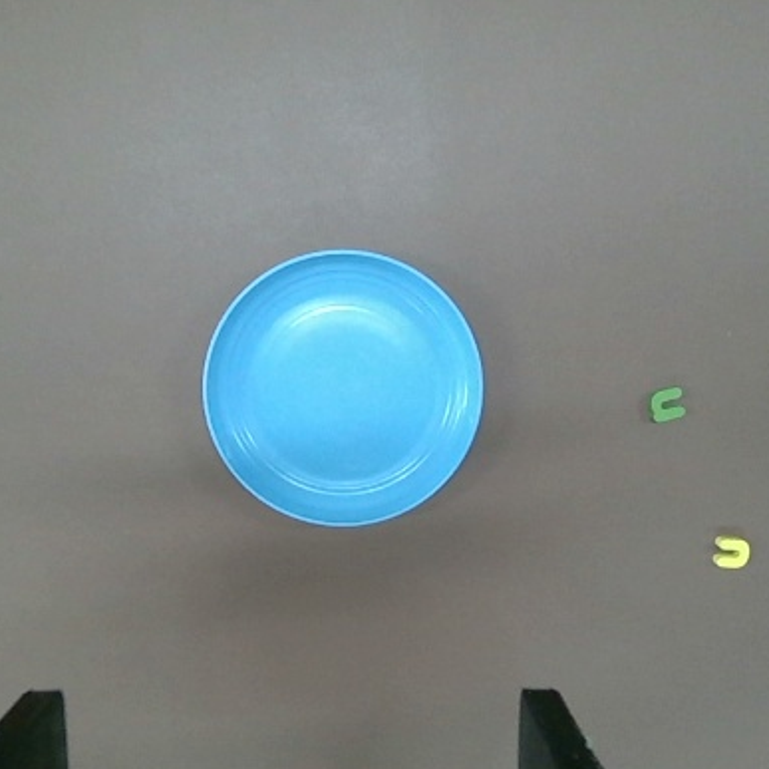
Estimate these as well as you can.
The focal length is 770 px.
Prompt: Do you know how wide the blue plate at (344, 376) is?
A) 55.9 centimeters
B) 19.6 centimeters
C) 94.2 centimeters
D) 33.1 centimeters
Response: B)

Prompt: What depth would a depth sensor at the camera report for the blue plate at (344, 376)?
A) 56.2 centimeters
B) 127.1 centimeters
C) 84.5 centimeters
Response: A)

